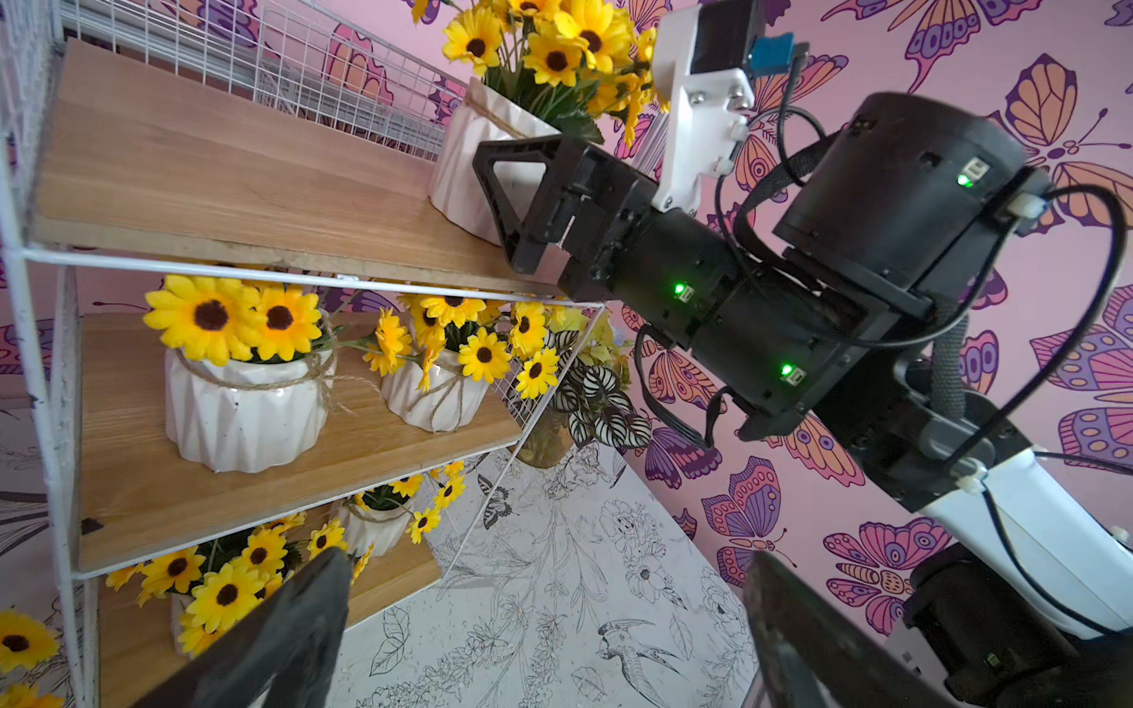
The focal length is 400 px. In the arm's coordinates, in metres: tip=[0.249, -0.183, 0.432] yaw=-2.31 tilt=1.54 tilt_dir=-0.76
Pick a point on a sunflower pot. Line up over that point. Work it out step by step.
Sunflower pot: at (238, 429)
Spot straight below the gripper: below the picture
Gap right in the picture: about -0.132 m
Gap up in the picture: about 0.117 m
Picture right, in the arm's axes = (cos(yaw), sin(yaw)) = (cos(-2.31), sin(-2.31)) = (-0.674, -0.739)
Picture up, in the arm's axes = (-sin(yaw), cos(yaw)) = (0.739, -0.674)
Move = gap right * picture right + gap up * picture up = -0.132 * (-0.674, -0.739) + 0.117 * (0.739, -0.674) = (0.175, 0.019) m
Goal = tip + move = (0.249, -0.183) + (0.175, 0.019) = (0.424, -0.164) m
Distance to move = sqrt(0.175^2 + 0.019^2) = 0.176 m
Lined up already (within 0.02 m)? 0.176 >= 0.02, so no
